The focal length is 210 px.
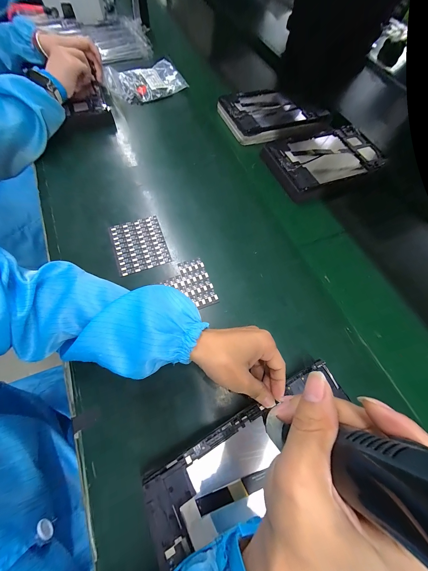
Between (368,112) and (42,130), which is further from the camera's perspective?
(368,112)

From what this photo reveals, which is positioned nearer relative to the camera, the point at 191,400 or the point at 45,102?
the point at 191,400

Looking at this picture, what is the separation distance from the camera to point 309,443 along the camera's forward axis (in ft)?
0.37

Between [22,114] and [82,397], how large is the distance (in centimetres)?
48.4

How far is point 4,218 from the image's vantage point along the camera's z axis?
1.849 feet

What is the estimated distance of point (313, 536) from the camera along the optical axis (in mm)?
107

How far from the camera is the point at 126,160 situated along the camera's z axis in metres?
0.43

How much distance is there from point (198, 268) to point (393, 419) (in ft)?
0.91

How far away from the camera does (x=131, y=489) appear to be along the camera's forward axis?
0.763 ft

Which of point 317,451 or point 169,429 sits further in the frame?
point 169,429

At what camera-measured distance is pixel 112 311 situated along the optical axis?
0.22m

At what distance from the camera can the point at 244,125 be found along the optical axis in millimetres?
455

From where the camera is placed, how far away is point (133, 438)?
0.817ft

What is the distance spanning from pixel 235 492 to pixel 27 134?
0.63 m

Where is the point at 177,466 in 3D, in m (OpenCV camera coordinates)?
(-0.038, 0.188, 0.220)

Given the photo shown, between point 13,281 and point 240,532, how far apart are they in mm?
303

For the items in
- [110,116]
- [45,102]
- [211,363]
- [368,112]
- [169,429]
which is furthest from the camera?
[368,112]

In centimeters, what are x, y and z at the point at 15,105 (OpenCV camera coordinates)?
(-34.0, -30.8, 36.3)

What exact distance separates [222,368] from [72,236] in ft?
1.23

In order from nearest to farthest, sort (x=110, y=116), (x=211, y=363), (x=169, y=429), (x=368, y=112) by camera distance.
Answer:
1. (x=211, y=363)
2. (x=169, y=429)
3. (x=110, y=116)
4. (x=368, y=112)

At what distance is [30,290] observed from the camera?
21.8 centimetres

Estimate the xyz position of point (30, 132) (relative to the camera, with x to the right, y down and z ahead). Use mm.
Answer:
(-336, -281, 388)

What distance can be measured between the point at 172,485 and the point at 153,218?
362 millimetres
